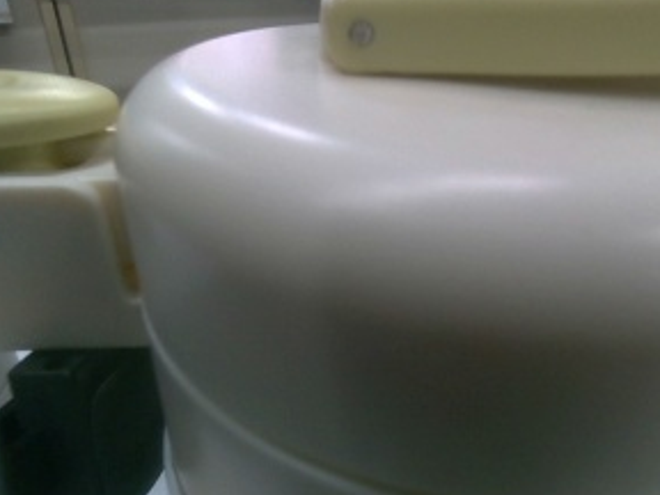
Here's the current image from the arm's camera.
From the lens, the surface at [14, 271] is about 6.4 cm away.
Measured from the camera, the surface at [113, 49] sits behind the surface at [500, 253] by 128.2 cm.
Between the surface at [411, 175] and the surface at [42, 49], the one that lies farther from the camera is the surface at [42, 49].
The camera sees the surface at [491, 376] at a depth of 4.3 cm.
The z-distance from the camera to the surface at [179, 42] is 139.3 cm.
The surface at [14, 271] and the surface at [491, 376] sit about 5.7 cm from each other.
